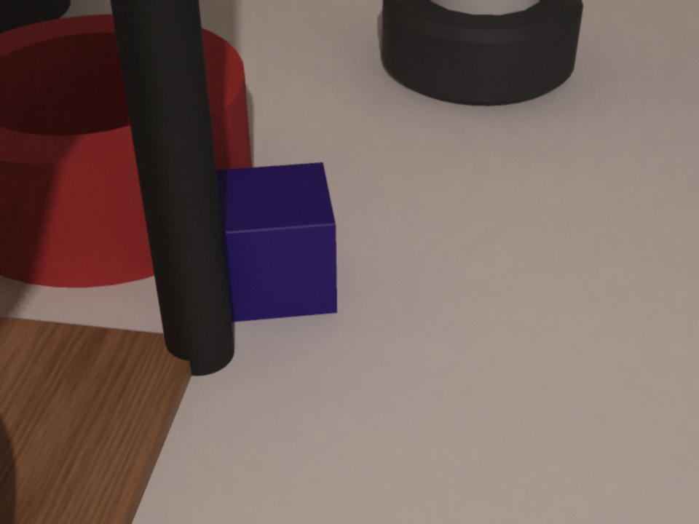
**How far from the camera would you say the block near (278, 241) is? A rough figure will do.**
0.29 m.

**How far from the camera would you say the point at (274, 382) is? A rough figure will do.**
0.29 m.

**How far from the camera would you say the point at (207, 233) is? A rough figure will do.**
0.26 m.

